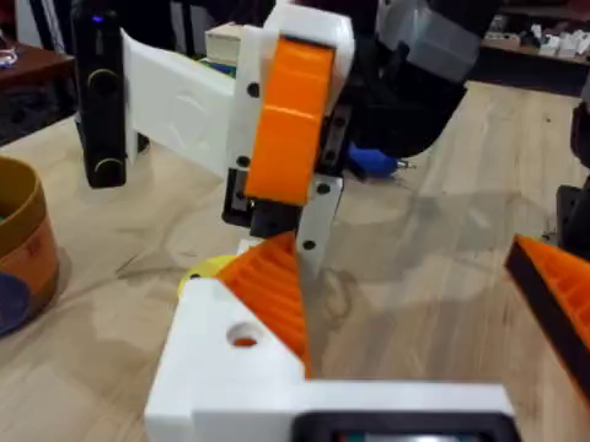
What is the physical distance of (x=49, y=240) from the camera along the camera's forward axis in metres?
0.367

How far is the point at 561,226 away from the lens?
47.2cm

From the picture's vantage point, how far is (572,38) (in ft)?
5.070

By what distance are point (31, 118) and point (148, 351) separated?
3043mm

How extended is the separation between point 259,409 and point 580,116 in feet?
1.306

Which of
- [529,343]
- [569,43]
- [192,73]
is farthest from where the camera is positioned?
[569,43]

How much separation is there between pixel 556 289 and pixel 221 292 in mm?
118

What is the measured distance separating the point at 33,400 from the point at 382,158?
1.381 feet

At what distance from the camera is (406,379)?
0.329 m

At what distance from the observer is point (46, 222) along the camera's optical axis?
35.7cm

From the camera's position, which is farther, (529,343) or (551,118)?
(551,118)

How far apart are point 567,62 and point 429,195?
140.0 centimetres

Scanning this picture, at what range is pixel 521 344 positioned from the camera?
0.357m

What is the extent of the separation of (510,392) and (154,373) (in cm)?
26.0

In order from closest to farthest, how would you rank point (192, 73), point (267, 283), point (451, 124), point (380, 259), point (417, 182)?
1. point (267, 283)
2. point (192, 73)
3. point (380, 259)
4. point (417, 182)
5. point (451, 124)

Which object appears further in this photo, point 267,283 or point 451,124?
point 451,124

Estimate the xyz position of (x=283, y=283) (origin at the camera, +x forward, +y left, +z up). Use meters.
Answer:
(0.164, 0.004, -0.023)

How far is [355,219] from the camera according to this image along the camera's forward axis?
495 mm

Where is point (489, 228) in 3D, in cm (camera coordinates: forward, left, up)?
(48.4, -21.2, -0.9)

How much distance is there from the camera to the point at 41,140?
0.639 metres

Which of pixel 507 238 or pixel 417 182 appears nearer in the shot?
pixel 507 238

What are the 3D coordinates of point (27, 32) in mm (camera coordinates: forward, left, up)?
(3038, 1790, 1263)

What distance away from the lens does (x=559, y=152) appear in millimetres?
640
